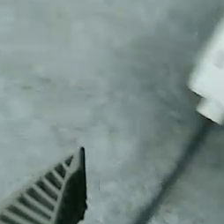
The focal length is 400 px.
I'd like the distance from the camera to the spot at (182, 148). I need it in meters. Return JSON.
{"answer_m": 0.189}
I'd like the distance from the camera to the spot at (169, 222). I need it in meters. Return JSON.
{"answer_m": 0.192}
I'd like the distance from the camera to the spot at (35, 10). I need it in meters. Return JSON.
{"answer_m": 0.230}
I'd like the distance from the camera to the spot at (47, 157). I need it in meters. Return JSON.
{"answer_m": 0.225}
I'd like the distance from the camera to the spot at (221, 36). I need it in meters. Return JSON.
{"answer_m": 0.172}
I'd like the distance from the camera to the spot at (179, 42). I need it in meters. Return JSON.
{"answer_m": 0.191}
